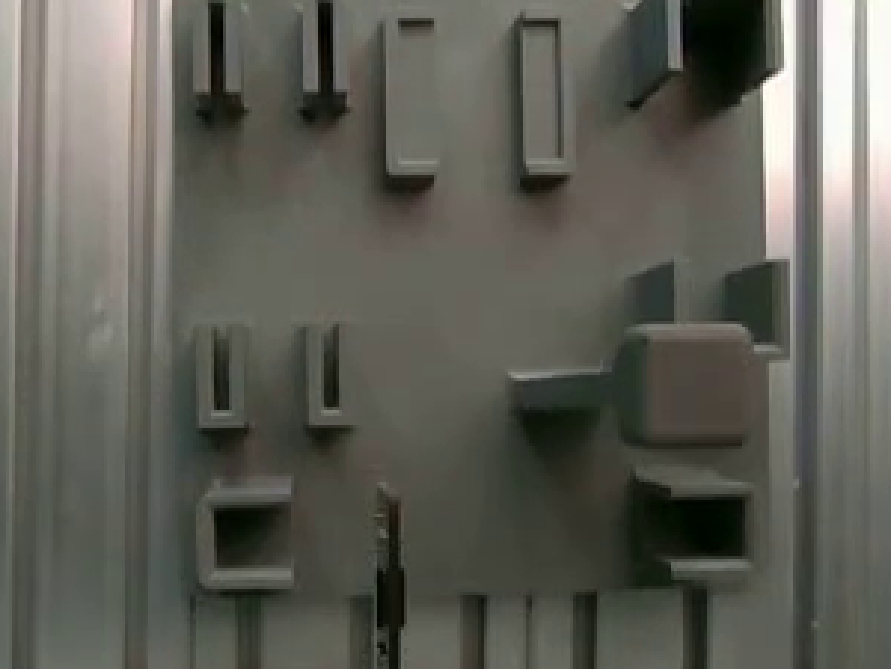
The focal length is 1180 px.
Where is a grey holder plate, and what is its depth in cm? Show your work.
Position in the image: (438, 224)
Opposite edges: (173, 285), (779, 285)
Size in the image = 779 - 173 = 606 px
True size ≈ 20.1 cm
Depth = focal length × true size / size in the image = 1180 × 20.1 / 606 = 39.1 cm
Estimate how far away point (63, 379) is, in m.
0.411
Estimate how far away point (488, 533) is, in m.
0.410
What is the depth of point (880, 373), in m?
0.418
